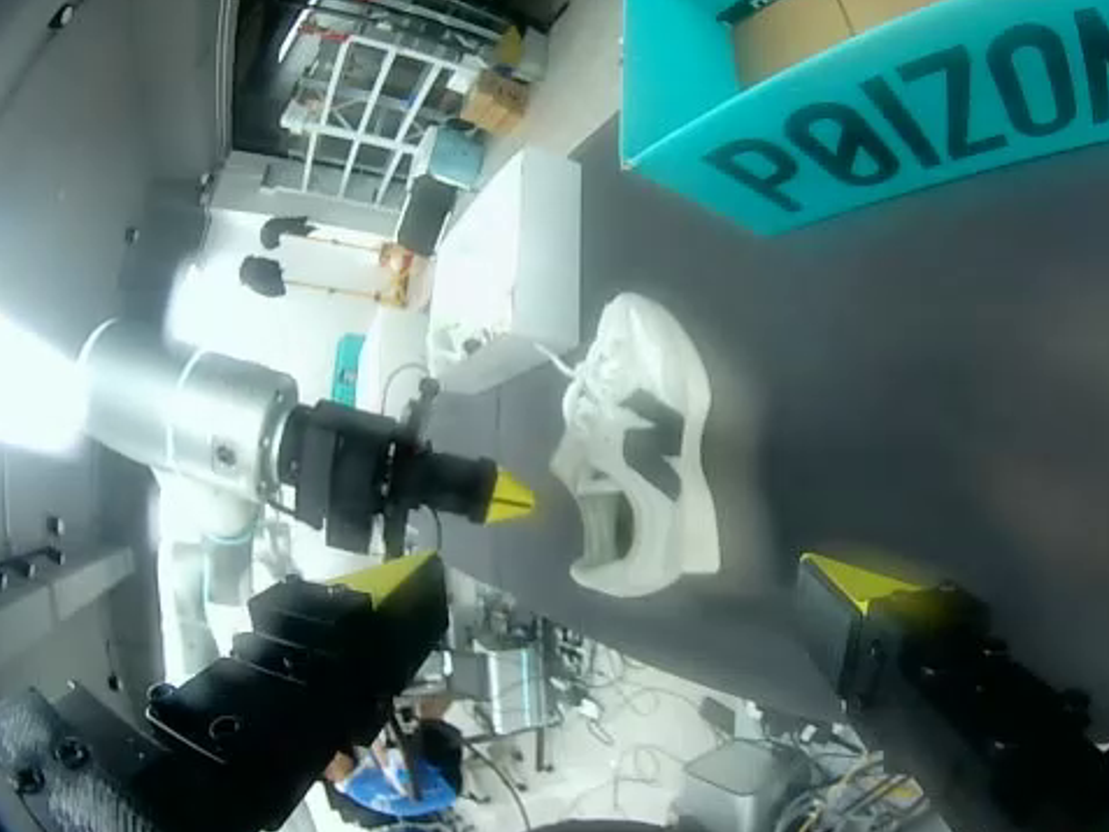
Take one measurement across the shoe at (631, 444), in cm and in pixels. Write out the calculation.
True span: about 12.6 cm
Edge pixels: (560, 449), (701, 441)
Span in the image = sqrt((701 - 560)^2 + (449 - 441)^2) = 141 px
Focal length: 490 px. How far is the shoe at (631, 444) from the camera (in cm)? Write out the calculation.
Distance = focal length * true span / span in the image = 490 * 12.6 / 141 = 43.8 cm
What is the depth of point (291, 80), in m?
3.51
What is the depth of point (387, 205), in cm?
436.7
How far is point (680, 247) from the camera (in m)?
0.50
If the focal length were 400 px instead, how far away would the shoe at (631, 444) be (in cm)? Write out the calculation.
Distance = focal length * true span / span in the image = 400 * 12.6 / 141 = 35.7 cm
